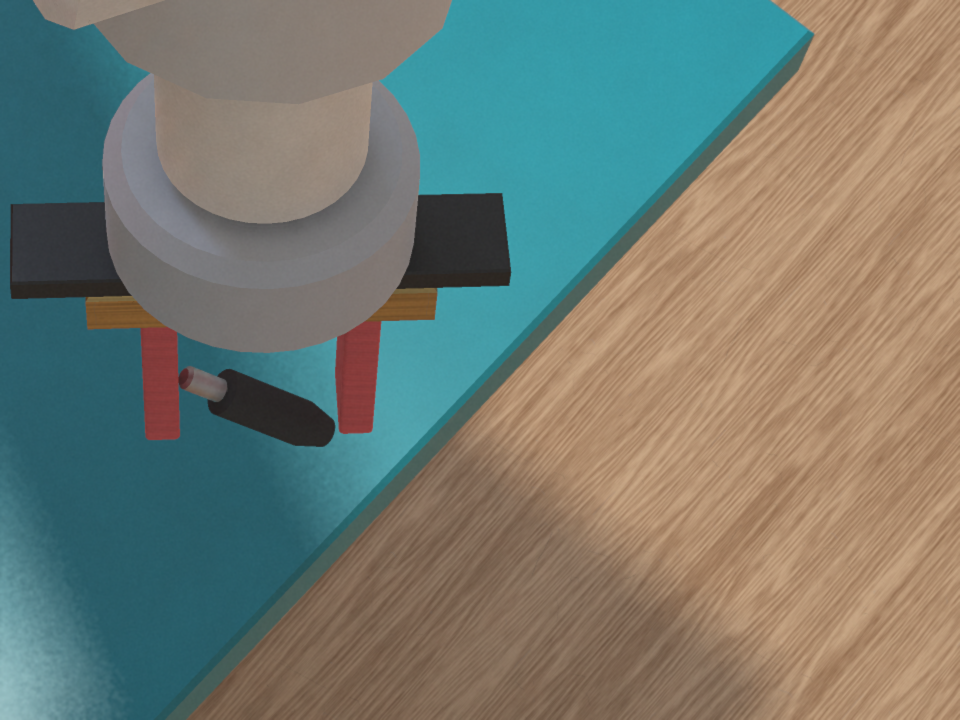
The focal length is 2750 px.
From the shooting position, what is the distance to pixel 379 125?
21.88 inches

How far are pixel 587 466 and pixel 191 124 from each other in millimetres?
1048

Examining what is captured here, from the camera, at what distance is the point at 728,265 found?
5.312ft

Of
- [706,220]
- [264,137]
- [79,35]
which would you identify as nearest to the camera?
[264,137]

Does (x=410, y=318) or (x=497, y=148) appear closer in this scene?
(x=410, y=318)

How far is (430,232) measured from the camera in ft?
1.899

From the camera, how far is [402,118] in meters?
0.560

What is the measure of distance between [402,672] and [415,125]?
25.77 inches

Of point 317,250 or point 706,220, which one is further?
point 706,220

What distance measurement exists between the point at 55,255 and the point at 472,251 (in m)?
0.086

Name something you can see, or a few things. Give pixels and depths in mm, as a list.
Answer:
- plug (260, 406): 623 mm

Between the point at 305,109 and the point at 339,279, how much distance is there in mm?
44

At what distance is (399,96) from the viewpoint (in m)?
0.886

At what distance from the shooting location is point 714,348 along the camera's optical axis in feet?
5.233

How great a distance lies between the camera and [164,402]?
0.608 m

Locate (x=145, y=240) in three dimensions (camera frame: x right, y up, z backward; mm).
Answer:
(-65, 23, -539)

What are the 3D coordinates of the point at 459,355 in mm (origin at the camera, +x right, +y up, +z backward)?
(-6, 1, -850)

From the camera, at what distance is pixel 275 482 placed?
0.825 metres
